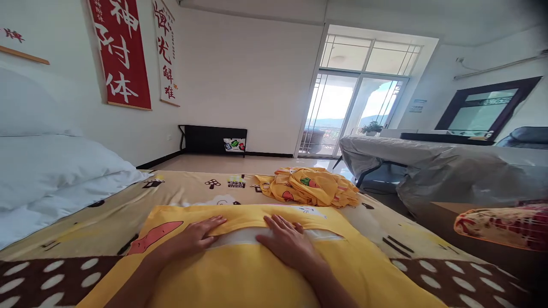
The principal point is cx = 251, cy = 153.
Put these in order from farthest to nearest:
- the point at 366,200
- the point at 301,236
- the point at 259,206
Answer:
1. the point at 366,200
2. the point at 259,206
3. the point at 301,236

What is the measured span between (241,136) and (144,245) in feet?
7.285

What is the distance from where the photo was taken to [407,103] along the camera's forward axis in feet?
9.447

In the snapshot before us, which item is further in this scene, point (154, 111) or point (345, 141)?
point (154, 111)

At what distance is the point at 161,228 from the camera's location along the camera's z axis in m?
0.375

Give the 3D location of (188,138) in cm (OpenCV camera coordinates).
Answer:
(-124.2, -39.8, 260.9)

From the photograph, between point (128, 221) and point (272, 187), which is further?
point (272, 187)

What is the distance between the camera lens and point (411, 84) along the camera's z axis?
2655 millimetres

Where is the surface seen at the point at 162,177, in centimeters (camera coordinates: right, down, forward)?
(-53.7, 19.0, 79.7)

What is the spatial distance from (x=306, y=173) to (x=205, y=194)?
566 millimetres

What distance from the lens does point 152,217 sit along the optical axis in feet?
1.424

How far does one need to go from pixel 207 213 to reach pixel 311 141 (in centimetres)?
308.2

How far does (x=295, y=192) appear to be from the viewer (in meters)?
0.650

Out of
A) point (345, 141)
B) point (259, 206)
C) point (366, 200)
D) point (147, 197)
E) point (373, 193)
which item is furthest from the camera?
point (373, 193)

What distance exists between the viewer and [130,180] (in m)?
0.703

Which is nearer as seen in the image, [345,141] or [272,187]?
[272,187]

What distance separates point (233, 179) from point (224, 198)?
226 millimetres

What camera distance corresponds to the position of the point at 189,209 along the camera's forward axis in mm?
481

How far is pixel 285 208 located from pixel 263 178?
41.6 cm

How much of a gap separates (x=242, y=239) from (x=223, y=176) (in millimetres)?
599

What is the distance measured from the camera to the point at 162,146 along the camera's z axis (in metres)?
1.968

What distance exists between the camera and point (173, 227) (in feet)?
1.219

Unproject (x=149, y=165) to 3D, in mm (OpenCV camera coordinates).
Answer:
(-1379, 210, 1785)
